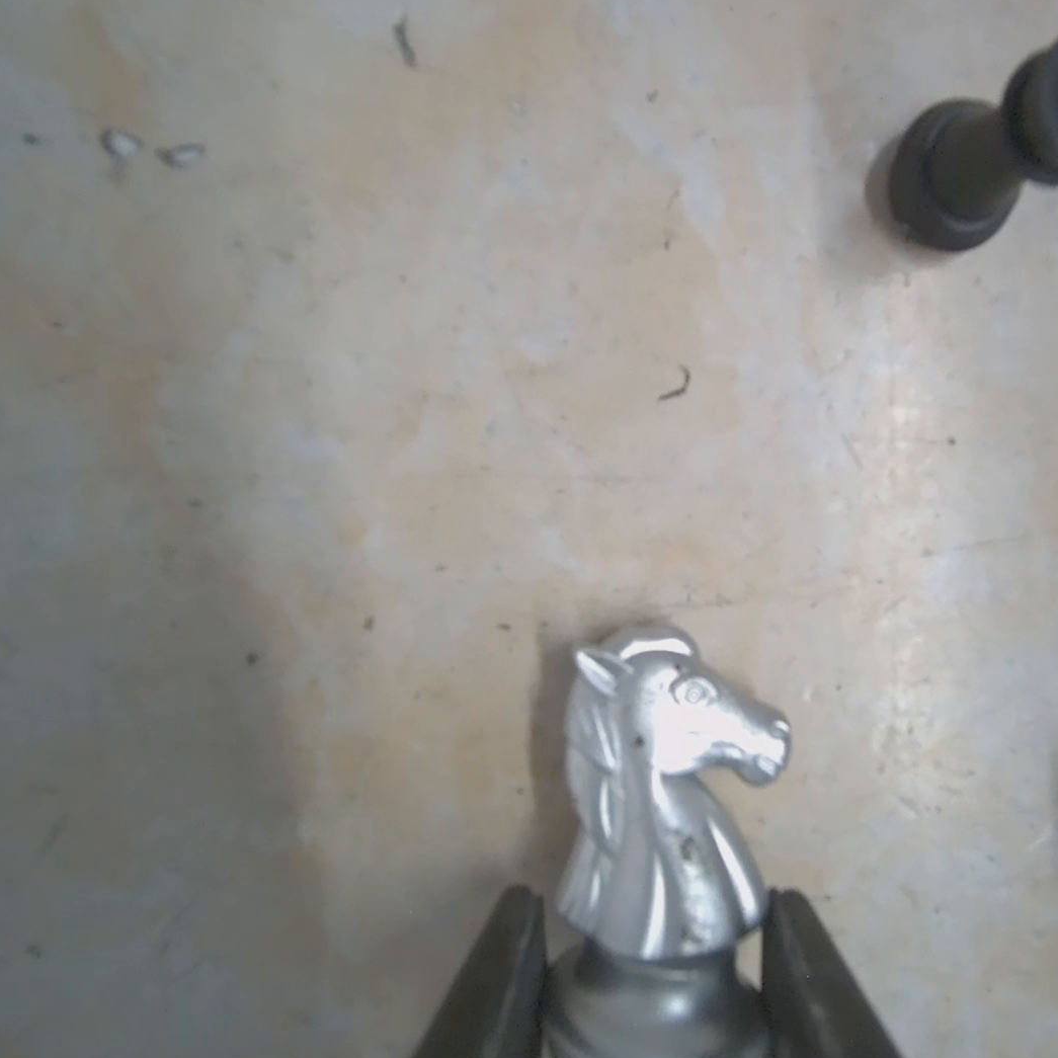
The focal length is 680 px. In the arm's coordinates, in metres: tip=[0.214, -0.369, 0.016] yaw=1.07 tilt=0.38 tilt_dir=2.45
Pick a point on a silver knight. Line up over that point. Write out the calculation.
Silver knight: pixel (667, 776)
Going straight down, the gripper lands at: (629, 896)
Offset right in the picture ~ 0.004 m
Offset up in the picture ~ 0.022 m
Picture right, in the arm's axes = (cos(yaw), sin(yaw)) = (cos(1.07), sin(1.07)) = (0.480, 0.877)
Picture up, in the arm's axes = (-sin(yaw), cos(yaw)) = (-0.877, 0.480)
Move = offset right * picture right + offset up * picture up = 0.004 * (0.480, 0.877) + 0.022 * (-0.877, 0.480) = (-0.017, 0.014) m
New position = tip + move = (0.214, -0.369) + (-0.017, 0.014) = (0.197, -0.355) m
Distance to move = sqrt((-0.017)**2 + 0.014**2) = 0.022 m
Lined up to begin with (within 0.02 m)? 0.022 >= 0.02, so no
